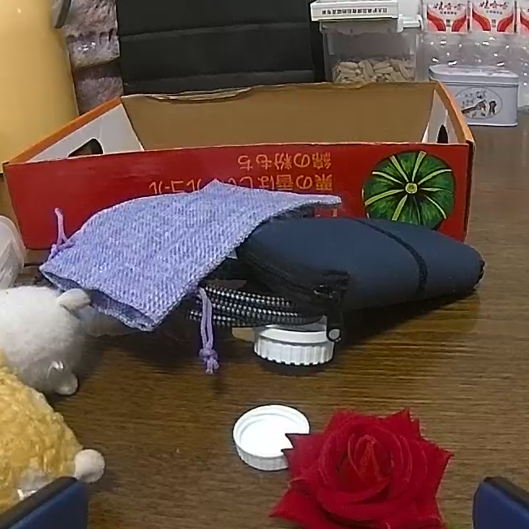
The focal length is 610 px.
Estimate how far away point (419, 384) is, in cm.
27.4
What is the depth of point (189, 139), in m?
0.603
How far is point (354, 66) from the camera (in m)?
0.673
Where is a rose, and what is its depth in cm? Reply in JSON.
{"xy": [366, 490], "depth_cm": 18.4}
